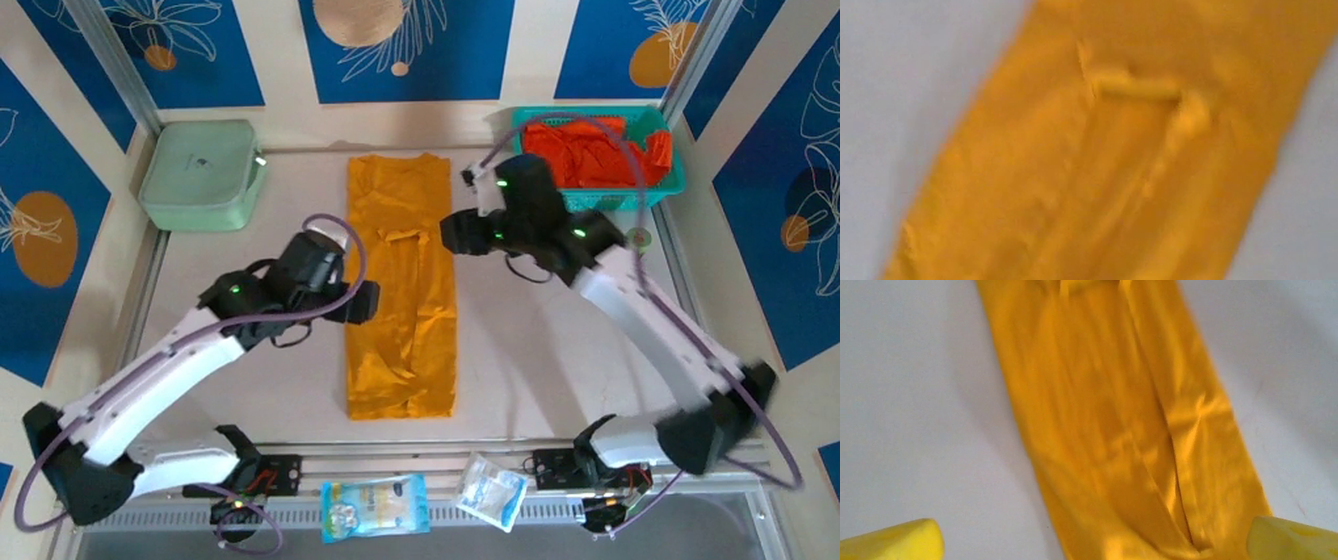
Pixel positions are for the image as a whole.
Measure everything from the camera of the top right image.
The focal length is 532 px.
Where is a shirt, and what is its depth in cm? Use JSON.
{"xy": [1124, 182], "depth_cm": 38.8}
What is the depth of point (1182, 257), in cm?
35.5
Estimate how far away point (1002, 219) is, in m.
0.408
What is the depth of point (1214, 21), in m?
0.406
